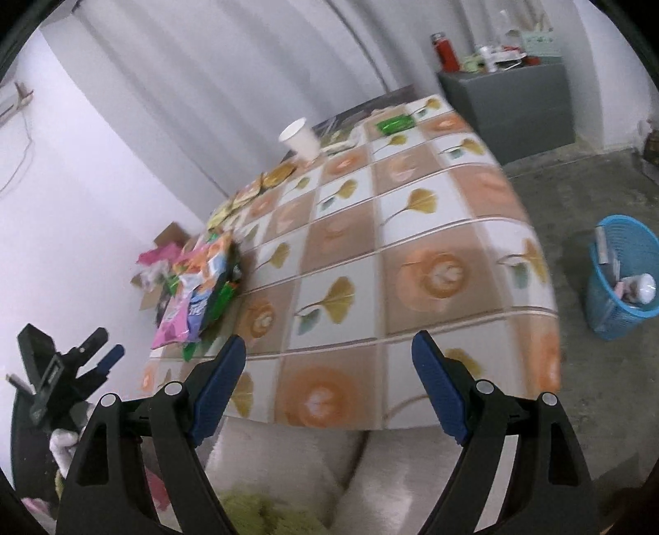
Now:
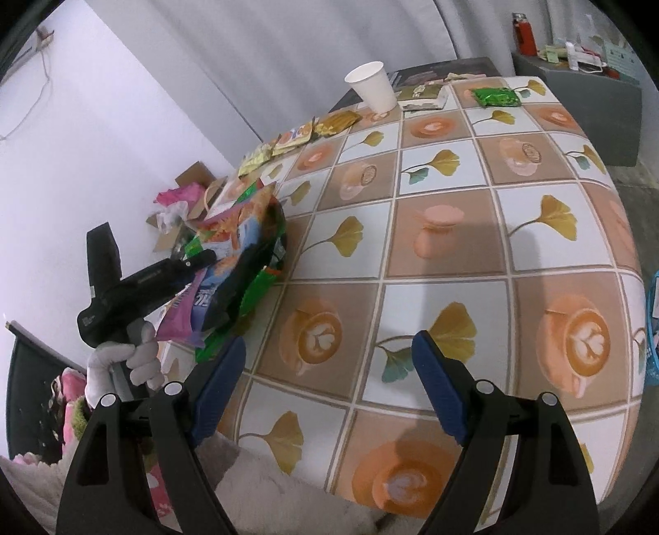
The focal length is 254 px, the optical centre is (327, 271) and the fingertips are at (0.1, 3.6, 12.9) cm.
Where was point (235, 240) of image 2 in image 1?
[206, 272]
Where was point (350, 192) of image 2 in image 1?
[283, 226]
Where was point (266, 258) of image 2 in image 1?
[228, 279]
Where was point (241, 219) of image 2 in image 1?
[210, 256]
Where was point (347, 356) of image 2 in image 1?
[277, 326]
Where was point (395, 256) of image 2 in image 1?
[307, 260]
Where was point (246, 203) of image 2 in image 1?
[211, 244]
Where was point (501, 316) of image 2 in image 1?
[371, 276]
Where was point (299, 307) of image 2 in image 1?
[250, 306]
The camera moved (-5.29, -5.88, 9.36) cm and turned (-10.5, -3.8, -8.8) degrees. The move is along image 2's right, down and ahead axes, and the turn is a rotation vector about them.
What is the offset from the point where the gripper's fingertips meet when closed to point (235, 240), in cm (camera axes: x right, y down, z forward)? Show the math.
Same point in image 1: (206, 272)
Lens distortion: small
Without the rotation = (206, 272) rotated by (10.5, 3.8, 8.8) degrees = (228, 208)
Shift in y = 208 - 240 = -32 px
Pixels from centre = 208 - 271 = -63 px
Depth = (focal length × move down - pixels from centre × move ahead) / shift = (254 × (-5.88) - (-63) × 9.36) / (-32) = (-1493.52 - (-589.68)) / (-32) = -903.84 / (-32) = 28.2 cm
Right of the camera ≈ -10.6 cm
Down from the camera ≈ -3.6 cm
Offset = (right, down, depth) - fingertips = (-10.6, -3.6, 28.2) - (0.1, 3.6, 12.9) = (-10.7, -7.2, 15.3) cm
If I closed now, would that point be between the fingertips? no
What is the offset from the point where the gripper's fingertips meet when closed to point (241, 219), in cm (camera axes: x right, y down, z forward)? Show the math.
Same point in image 1: (210, 256)
Lens distortion: small
Without the rotation = (210, 256) rotated by (10.5, 3.8, 8.8) degrees = (233, 193)
Shift in y = 193 - 219 = -26 px
Pixels from centre = 193 - 271 = -78 px
Depth = (focal length × move down - pixels from centre × move ahead) / shift = (254 × (-5.88) - (-78) × 9.36) / (-26) = (-1493.52 - (-730.08)) / (-26) = -763.44 / (-26) = 29.4 cm
Right of the camera ≈ -10.4 cm
Down from the camera ≈ -6.4 cm
Offset = (right, down, depth) - fingertips = (-10.4, -6.4, 29.4) - (0.1, 3.6, 12.9) = (-10.5, -10.0, 16.5) cm
If I closed now, would that point be between the fingertips? no
